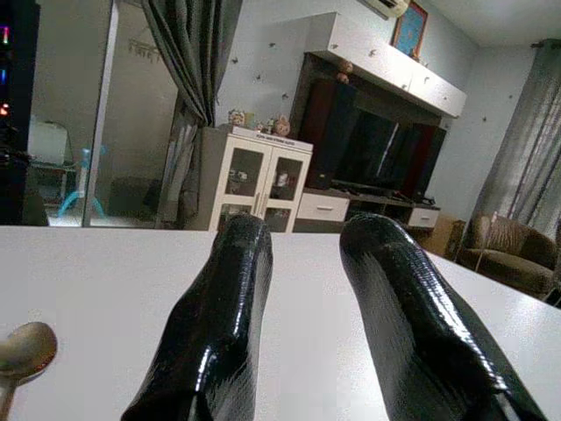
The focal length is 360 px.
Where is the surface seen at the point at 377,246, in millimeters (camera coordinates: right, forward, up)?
(22, 81, -9)

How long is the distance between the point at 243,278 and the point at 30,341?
1.022 ft

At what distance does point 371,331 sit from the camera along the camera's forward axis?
3.40 inches

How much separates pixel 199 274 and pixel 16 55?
118.6 cm

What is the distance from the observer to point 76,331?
0.323m

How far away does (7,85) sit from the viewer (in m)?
0.933

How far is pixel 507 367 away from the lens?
61 millimetres

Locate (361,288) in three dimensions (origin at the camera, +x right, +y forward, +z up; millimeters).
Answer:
(20, 89, -20)

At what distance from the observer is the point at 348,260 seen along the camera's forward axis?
9.6cm

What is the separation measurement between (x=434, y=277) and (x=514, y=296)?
95.0cm

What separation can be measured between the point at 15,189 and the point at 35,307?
2.579ft

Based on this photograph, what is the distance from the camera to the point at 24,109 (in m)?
0.973

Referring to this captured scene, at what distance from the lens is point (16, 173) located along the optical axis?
0.945m

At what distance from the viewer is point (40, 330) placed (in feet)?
1.002

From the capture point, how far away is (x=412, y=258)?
7.5 cm

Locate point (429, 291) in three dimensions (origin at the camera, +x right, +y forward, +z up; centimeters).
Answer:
(2.8, 6.7, -1.6)
